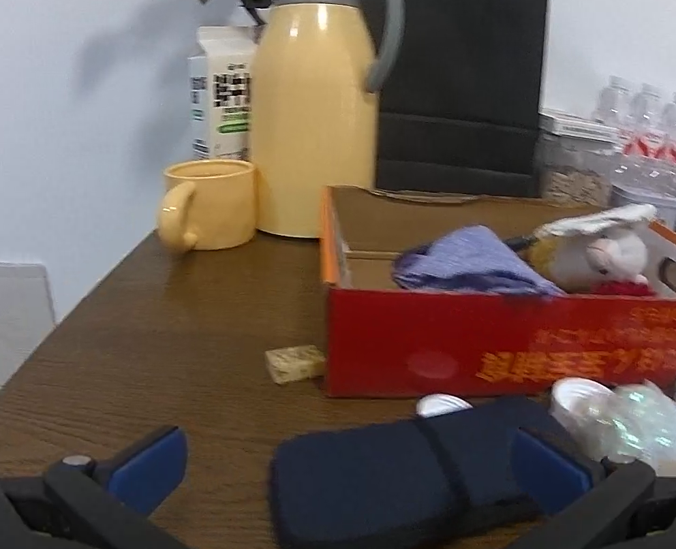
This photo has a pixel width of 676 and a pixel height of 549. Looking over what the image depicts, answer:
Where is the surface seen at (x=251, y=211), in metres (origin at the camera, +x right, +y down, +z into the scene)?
(-0.090, -0.066, 0.527)

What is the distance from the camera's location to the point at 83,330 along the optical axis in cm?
35.1

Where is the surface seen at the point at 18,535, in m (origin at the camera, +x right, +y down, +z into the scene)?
(-0.048, 0.038, 0.057)

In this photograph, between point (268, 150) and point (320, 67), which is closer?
point (320, 67)

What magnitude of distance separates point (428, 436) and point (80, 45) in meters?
0.816

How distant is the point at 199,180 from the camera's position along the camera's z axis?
473 millimetres

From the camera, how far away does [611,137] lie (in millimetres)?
580

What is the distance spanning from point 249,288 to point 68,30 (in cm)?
62.6

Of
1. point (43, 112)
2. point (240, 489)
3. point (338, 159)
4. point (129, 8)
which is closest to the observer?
point (240, 489)

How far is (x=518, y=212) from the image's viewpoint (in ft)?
1.560

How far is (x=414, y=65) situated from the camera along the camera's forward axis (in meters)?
0.612

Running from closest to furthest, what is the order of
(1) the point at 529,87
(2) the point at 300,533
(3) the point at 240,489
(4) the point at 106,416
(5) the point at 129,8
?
(2) the point at 300,533, (3) the point at 240,489, (4) the point at 106,416, (1) the point at 529,87, (5) the point at 129,8

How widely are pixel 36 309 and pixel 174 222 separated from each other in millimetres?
648

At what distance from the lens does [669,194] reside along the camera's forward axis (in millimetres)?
695

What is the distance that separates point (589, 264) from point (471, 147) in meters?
0.316

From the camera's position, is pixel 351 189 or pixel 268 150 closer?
pixel 351 189

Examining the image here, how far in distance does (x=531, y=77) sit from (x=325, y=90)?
0.961 feet

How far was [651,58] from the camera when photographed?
2.185 ft

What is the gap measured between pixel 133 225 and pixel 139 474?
0.789m

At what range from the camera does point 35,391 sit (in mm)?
277

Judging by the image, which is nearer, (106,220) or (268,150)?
(268,150)

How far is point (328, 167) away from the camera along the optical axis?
516mm

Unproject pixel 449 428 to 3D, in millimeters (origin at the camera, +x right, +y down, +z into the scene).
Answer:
(50, 69, 218)
